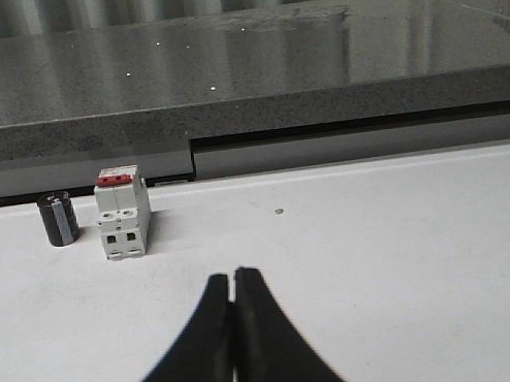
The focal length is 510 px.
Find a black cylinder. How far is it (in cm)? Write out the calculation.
Pixel: (55, 207)
Opposite edges: (51, 193), (67, 244)
Size in pixels = sqrt((67 - 51)^2 + (244 - 193)^2) = 53 px
Real size: about 5.0 cm
Distance from the camera = focal length * real size / size in pixels = 510 * 5.0 / 53 = 48.1 cm
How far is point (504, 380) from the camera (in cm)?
30.4
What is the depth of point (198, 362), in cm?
7.7
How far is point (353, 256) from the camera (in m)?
0.43
